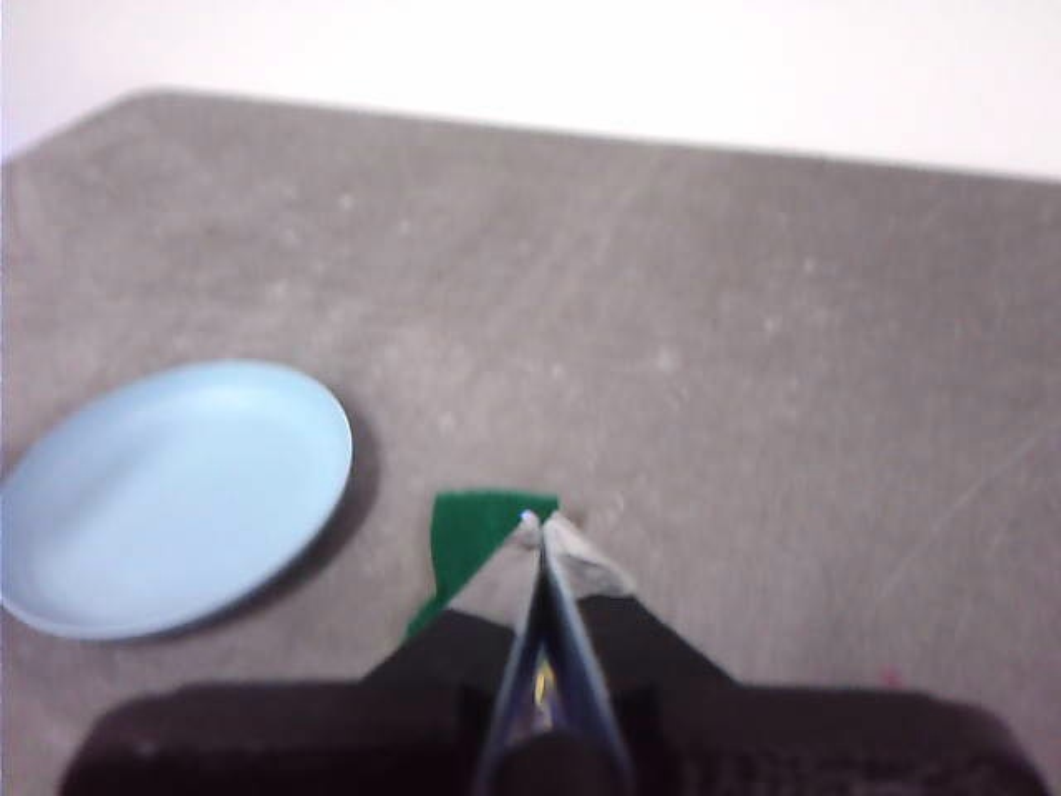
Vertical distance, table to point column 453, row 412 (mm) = 0
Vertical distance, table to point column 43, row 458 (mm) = 22
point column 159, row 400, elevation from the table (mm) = 16
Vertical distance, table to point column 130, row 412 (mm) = 16
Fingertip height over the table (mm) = 235
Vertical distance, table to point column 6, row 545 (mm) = 20
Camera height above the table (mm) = 345
